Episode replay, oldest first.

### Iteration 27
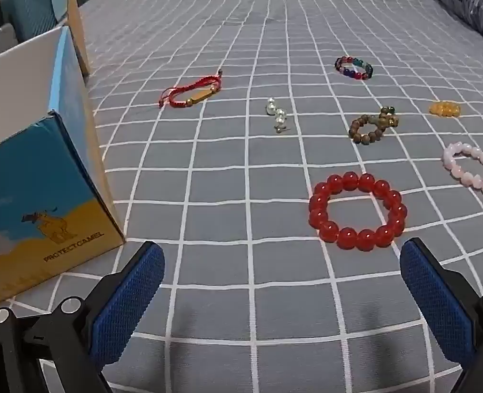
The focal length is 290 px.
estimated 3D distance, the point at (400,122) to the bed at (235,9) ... 64.2 centimetres
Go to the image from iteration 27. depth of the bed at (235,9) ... 69.6 centimetres

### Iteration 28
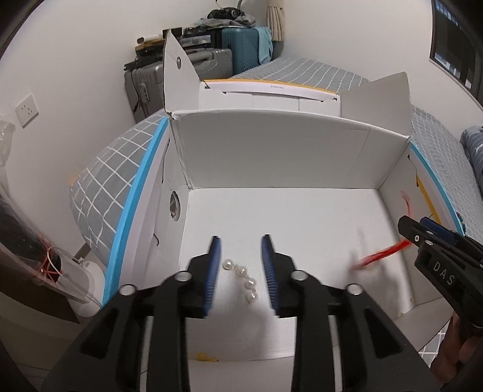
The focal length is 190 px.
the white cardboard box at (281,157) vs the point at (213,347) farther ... The white cardboard box at (281,157)

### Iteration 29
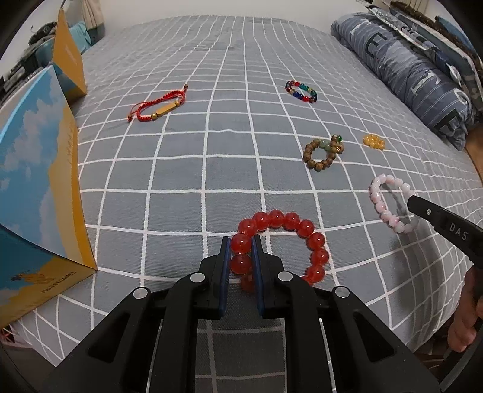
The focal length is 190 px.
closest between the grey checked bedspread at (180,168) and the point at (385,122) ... The grey checked bedspread at (180,168)
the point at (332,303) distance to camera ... 6.1 centimetres
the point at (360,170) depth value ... 18.4 centimetres

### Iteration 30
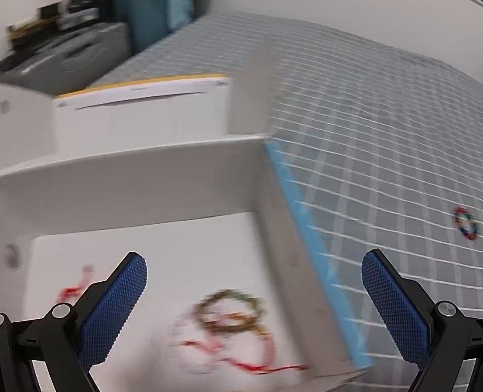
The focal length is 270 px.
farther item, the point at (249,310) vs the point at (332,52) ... The point at (332,52)
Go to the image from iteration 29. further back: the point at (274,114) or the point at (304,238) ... The point at (274,114)
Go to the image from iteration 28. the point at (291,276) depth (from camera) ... 7.8 centimetres
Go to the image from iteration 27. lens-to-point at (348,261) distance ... 17.7 centimetres
